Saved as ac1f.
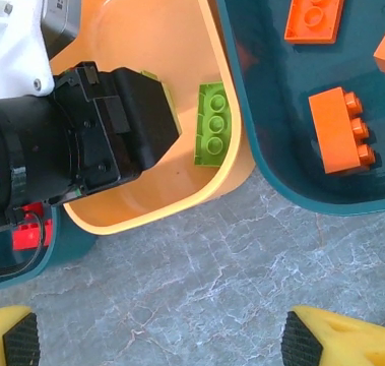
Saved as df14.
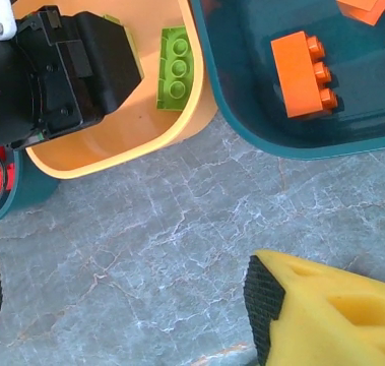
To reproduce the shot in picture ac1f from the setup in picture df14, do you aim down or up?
Up.
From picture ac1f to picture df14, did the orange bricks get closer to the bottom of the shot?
No.
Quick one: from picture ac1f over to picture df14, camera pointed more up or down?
Down.
